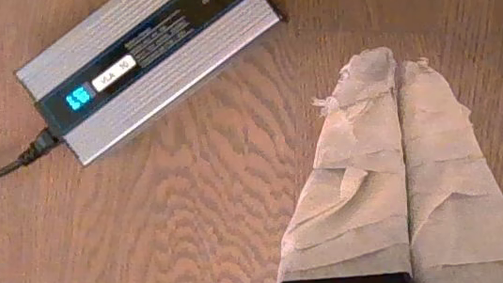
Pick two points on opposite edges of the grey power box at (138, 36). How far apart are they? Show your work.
Real size ≈ 10.0 cm
Edges: (110, 0), (184, 95)
Size in the image = √((184 − 110)² + (95 − 0)²) = 120 px
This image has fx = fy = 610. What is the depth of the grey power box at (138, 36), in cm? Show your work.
Depth = focal length × real size / size in the image = 610 × 10.0 / 120 = 50.8 cm
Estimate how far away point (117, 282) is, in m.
0.580
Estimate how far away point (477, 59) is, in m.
0.553
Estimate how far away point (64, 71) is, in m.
0.514
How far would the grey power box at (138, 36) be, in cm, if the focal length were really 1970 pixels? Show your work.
Depth = focal length × real size / size in the image = 1970 × 10.0 / 120 = 164.2 cm
